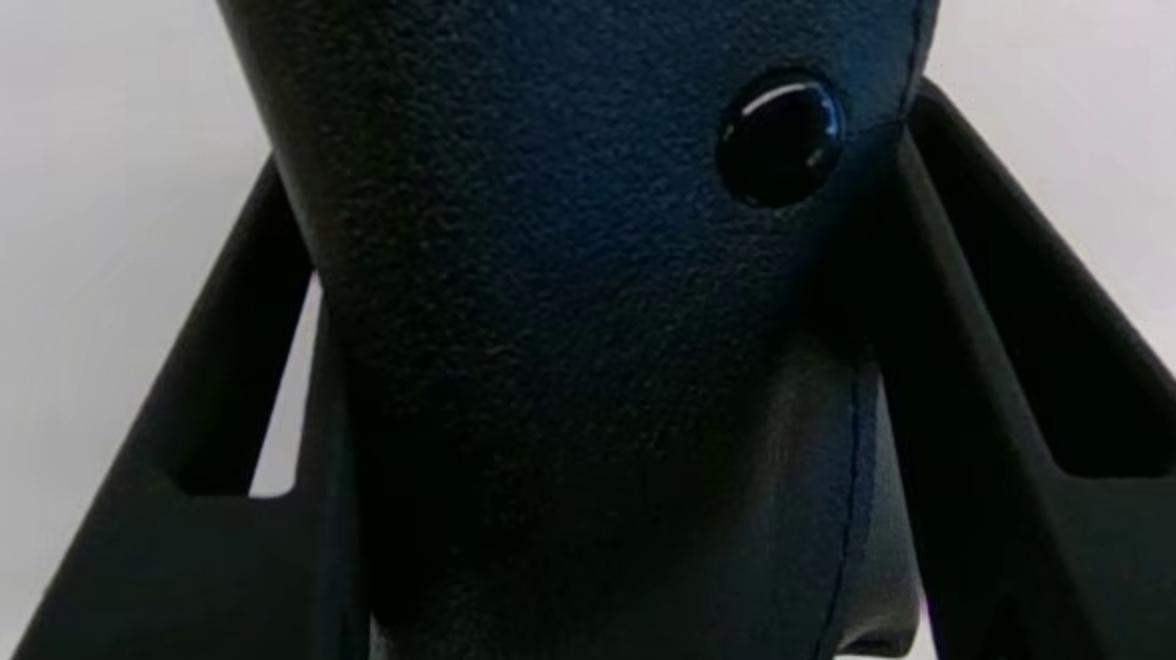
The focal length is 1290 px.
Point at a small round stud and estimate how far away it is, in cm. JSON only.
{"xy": [779, 133], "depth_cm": 10.2}
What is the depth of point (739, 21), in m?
0.097
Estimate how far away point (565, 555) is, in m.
0.113
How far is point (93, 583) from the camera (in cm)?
8.1
